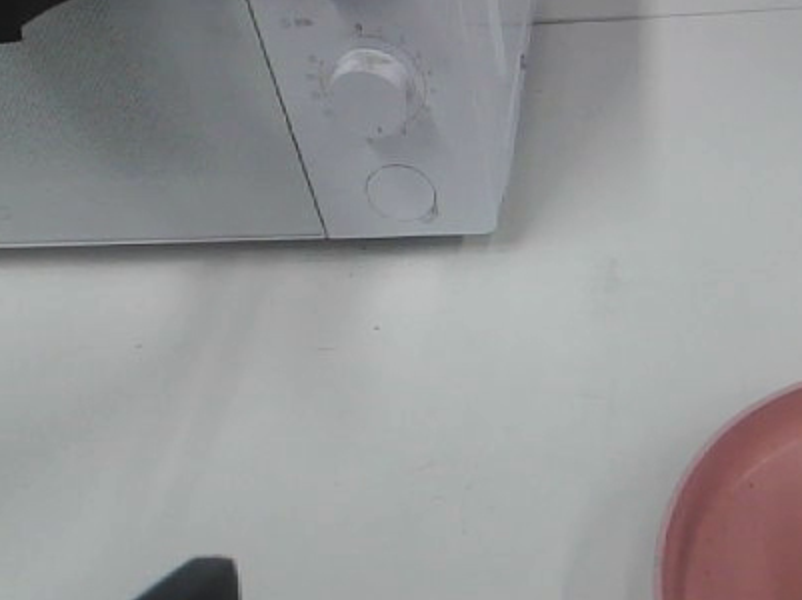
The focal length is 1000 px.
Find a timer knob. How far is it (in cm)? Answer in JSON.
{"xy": [375, 89], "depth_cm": 44.1}
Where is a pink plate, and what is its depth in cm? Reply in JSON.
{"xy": [749, 571], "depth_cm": 38.8}
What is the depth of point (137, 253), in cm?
56.1
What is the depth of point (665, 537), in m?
0.380
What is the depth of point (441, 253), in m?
0.540
